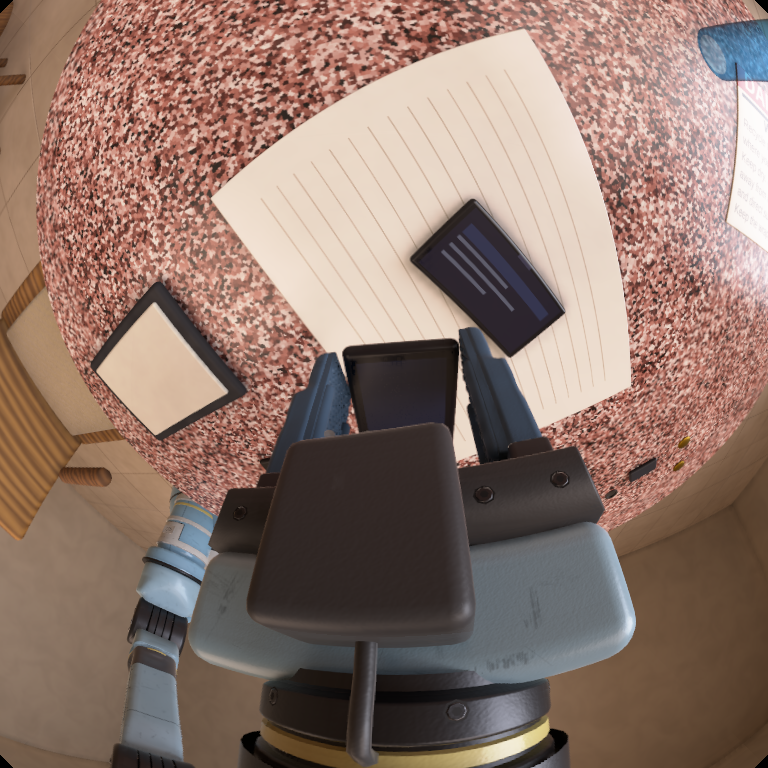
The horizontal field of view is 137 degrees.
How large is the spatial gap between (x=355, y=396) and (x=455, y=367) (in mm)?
51

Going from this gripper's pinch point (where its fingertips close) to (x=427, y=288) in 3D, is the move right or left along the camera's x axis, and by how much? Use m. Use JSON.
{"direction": "right", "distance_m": 0.029}

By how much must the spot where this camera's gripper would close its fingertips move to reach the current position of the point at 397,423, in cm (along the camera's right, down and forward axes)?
(-0.1, 3.1, 1.5)

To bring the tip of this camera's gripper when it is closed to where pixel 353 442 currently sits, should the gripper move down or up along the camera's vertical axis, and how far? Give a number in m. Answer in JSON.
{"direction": "down", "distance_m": 0.020}

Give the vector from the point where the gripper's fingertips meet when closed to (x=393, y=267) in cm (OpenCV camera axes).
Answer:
(-0.1, -8.7, 9.9)

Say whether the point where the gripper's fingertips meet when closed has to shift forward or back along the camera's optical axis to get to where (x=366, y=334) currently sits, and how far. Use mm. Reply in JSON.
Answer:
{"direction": "forward", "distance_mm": 138}

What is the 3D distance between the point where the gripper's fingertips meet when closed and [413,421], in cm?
3.4

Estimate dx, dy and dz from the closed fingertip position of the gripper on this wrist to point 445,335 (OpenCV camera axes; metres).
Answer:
(0.049, -0.035, 0.136)

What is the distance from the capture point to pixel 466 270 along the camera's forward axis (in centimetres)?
24.8

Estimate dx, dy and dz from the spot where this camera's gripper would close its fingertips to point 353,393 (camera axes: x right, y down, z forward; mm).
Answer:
(-24, 15, 2)

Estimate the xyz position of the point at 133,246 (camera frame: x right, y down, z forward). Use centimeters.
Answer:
(-25.6, -14.0, 23.7)

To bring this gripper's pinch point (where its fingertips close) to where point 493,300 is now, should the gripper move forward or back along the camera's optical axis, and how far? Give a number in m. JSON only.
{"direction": "forward", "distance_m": 0.105}

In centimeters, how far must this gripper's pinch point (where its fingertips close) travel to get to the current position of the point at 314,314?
15.5

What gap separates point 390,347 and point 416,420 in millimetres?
47

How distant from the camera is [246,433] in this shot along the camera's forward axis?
38.8 cm

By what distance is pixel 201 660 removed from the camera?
101.45 inches

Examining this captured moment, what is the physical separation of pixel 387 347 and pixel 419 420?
0.048 m

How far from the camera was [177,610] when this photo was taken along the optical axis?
1.680 ft

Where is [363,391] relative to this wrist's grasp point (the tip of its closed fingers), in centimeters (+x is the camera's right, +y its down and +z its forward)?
(-1.9, 1.4, 0.1)

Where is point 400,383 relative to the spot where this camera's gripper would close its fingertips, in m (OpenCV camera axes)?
(-0.001, 0.010, -0.002)
